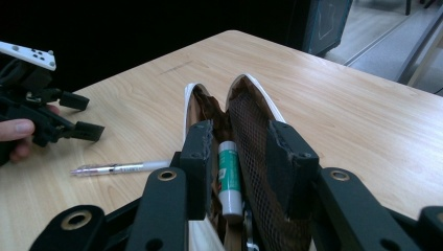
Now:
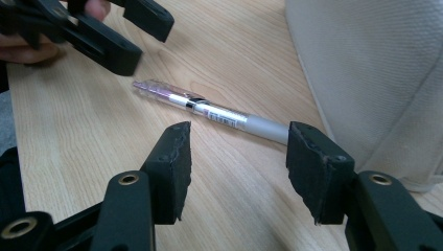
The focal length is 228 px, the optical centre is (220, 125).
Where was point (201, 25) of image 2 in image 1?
[143, 158]
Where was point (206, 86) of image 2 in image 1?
hidden
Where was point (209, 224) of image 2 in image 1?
out of view
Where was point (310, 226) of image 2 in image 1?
out of view
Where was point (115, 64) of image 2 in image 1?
moved
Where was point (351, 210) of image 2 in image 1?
on the gripper
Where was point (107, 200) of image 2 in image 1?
on the gripper
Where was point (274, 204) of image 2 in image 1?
out of view
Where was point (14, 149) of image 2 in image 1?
out of view
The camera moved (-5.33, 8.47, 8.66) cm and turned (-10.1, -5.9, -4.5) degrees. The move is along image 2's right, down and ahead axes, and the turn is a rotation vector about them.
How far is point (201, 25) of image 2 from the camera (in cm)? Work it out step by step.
In image 1: (143, 158)
Lens distortion: small
Corrected for the turn = (143, 158) rotated by (10.1, 5.9, 4.5) degrees = (168, 112)
Shift in y = 112 - 25 = 87 px
Pixels from centre = 112 - 125 = -13 px
Depth = (focal length × move down - pixels from centre × move ahead) / shift = (228 × 8.47 - (-13) × 8.66) / 87 = (1931.16 - (-112.58)) / 87 = 2043.74 / 87 = 23.5 cm
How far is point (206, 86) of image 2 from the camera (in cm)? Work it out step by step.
In image 1: hidden, so can't triangulate
Depth ≈ 17.6 cm
